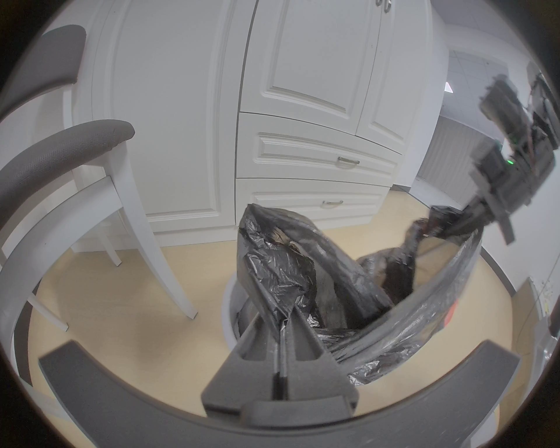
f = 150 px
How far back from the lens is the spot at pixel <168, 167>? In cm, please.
approximately 33.5 cm
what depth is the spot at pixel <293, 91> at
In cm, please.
approximately 31.9 cm
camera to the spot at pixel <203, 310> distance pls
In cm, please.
approximately 35.7 cm
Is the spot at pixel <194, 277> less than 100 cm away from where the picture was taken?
yes
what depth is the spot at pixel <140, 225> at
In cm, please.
approximately 15.3 cm
